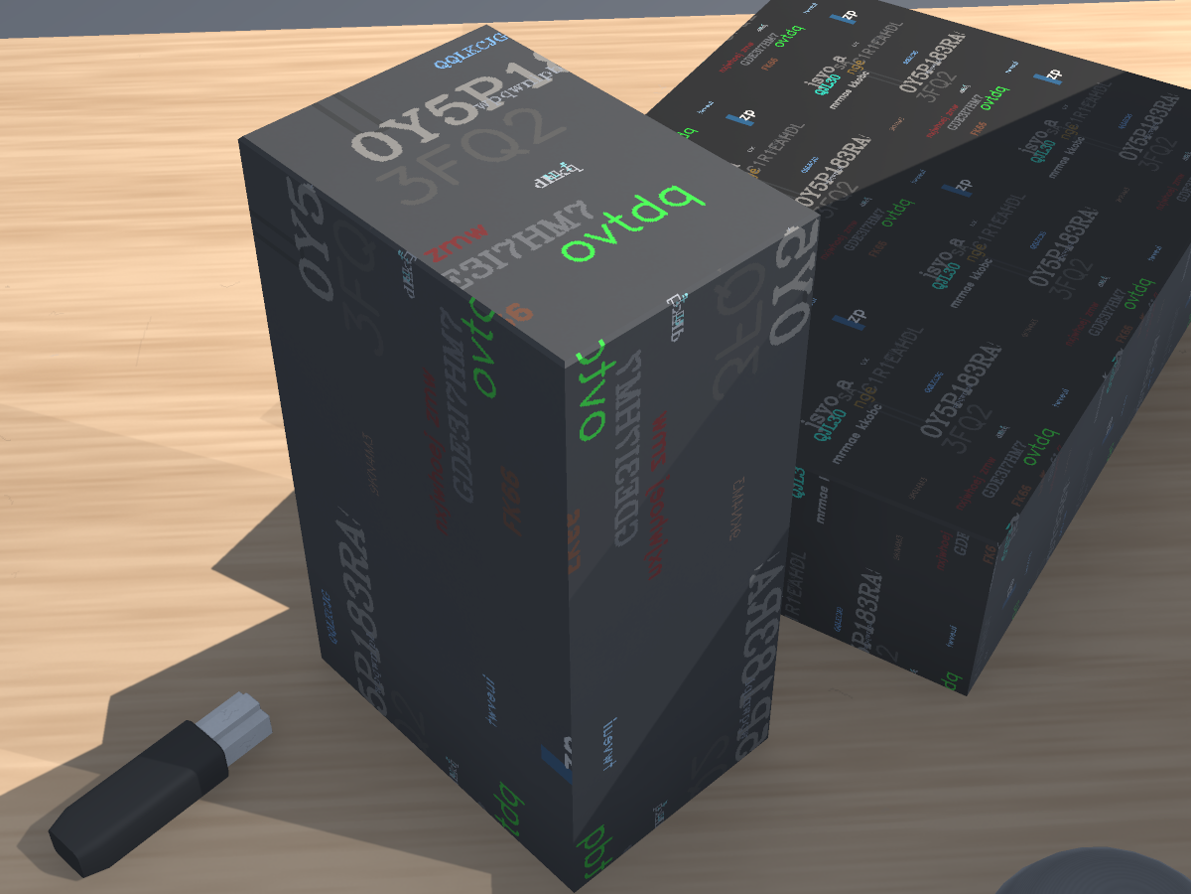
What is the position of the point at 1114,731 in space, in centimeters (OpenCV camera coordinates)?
(13.0, 7.1, 45.2)

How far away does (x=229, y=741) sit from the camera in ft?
1.440

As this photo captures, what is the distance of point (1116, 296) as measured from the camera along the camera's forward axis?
491mm

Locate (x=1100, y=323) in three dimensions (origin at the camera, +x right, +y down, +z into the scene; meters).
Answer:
(0.135, -0.033, 0.482)

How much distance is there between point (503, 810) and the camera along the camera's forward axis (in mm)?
425

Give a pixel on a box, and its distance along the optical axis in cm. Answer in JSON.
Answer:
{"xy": [537, 430], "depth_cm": 32.7}

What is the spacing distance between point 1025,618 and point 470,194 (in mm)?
215

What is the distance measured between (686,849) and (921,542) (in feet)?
0.303

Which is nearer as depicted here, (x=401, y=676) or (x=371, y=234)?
(x=371, y=234)

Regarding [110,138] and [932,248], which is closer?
[932,248]

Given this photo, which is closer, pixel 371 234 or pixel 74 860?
pixel 371 234

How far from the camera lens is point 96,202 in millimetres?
621

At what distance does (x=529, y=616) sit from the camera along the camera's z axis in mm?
365

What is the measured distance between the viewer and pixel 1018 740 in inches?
17.73

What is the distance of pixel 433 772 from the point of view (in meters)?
0.444

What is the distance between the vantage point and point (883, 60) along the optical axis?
22.88 inches

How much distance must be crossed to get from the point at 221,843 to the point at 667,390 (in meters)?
0.173

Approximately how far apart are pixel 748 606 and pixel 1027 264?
6.11 inches
